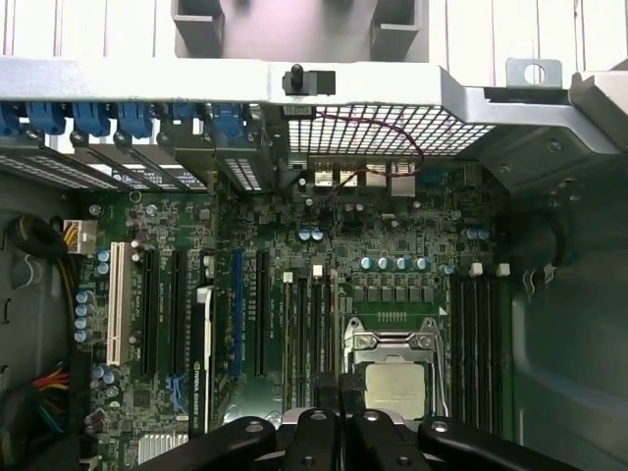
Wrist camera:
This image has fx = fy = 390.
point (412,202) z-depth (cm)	29
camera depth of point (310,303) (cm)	29
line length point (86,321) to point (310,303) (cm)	16
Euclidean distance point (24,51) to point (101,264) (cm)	19
